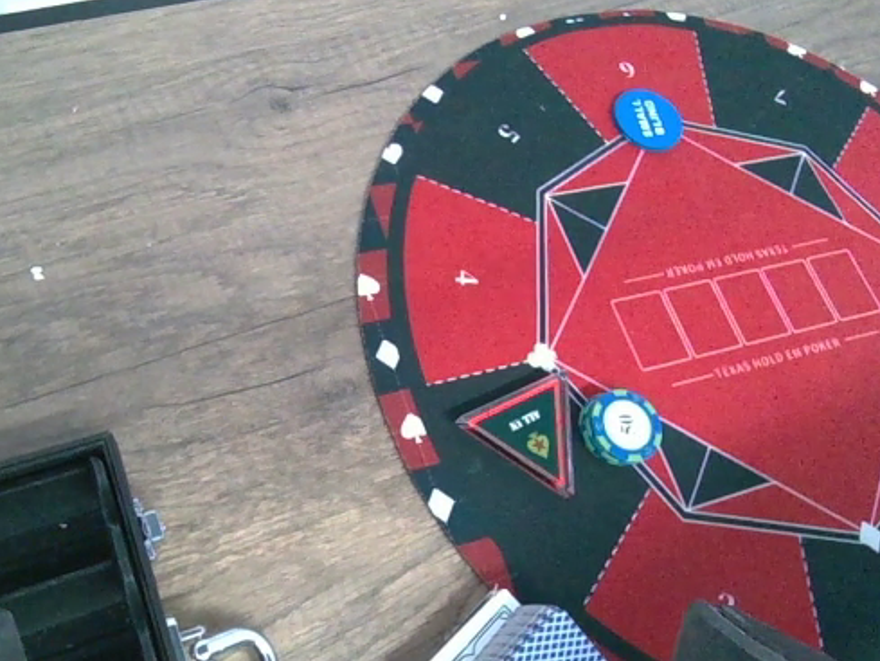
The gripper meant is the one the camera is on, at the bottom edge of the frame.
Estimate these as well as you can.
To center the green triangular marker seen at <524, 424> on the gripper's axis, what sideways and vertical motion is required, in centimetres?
right 9.4 centimetres and down 10.1 centimetres
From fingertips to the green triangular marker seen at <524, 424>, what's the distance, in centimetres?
29.5 centimetres
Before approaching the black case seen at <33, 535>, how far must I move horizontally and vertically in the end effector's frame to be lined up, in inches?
left 5.4 inches and down 4.5 inches
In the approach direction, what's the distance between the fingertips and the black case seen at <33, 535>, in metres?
0.181 metres
